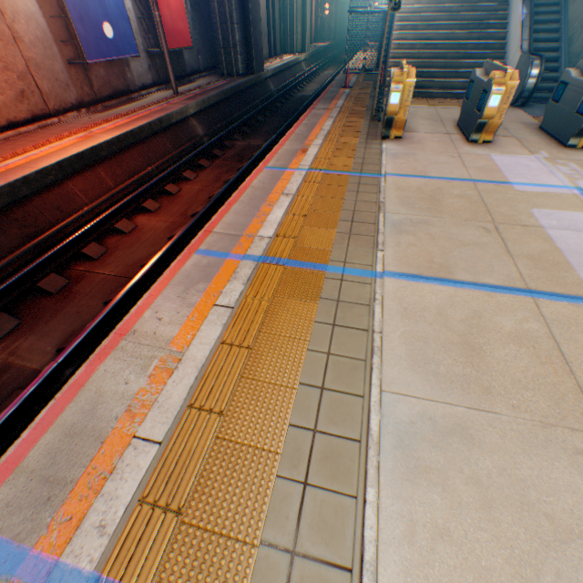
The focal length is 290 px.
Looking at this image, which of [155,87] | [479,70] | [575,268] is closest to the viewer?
[575,268]

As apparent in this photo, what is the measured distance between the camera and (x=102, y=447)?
81.9 inches

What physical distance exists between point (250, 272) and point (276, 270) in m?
0.31

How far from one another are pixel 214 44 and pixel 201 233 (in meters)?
18.5

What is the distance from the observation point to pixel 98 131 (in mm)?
8258

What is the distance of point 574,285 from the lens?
3186 millimetres

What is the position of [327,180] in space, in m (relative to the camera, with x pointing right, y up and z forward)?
(0.67, 2.06, 5.43)

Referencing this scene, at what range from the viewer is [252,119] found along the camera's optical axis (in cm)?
1335

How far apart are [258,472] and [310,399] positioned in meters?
0.63

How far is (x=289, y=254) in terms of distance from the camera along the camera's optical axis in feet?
12.2

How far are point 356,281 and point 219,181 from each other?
674 centimetres

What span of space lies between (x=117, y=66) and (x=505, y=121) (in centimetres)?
1314

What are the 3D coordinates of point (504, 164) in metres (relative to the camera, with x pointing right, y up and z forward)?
(4.25, 2.54, 5.83)

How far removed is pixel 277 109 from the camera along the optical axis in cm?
1545

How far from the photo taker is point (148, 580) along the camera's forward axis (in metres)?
1.55

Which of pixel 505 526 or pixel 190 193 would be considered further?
pixel 190 193

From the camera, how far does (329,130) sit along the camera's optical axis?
7.91 m

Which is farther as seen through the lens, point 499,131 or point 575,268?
point 499,131

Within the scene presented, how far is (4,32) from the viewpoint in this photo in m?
7.40

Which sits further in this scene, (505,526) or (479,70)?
(479,70)

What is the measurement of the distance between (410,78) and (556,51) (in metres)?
9.31

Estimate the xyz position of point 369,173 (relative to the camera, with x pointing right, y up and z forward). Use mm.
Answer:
(1514, 2294, 5668)

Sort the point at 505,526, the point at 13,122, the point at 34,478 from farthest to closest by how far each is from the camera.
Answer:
1. the point at 13,122
2. the point at 34,478
3. the point at 505,526
